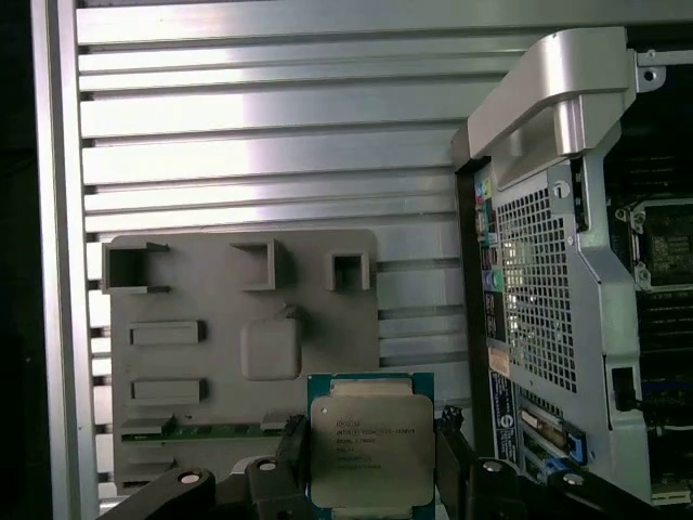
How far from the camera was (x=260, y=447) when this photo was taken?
34.7cm

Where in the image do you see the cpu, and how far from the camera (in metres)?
[371, 451], 0.147 metres

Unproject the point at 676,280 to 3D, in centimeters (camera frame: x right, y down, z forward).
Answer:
(27.1, 1.2, 34.7)

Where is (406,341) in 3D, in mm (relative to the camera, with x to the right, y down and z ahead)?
(52, 64, 362)

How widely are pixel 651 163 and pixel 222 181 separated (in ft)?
1.166

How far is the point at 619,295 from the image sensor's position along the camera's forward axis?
193 mm

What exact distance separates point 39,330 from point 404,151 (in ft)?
4.043

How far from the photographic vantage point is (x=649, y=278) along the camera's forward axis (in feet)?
1.135

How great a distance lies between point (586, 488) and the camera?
10.3 centimetres

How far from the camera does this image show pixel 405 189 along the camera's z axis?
36.5 centimetres

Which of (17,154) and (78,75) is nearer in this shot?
(78,75)

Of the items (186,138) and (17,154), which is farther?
(17,154)

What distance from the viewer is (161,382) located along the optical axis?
33.7cm

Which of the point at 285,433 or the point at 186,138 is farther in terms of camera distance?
the point at 186,138

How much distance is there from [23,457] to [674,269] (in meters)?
1.503

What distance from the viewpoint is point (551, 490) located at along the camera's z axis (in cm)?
10.6

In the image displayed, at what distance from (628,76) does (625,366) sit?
0.135 metres

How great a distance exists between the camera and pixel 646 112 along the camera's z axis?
0.301 m
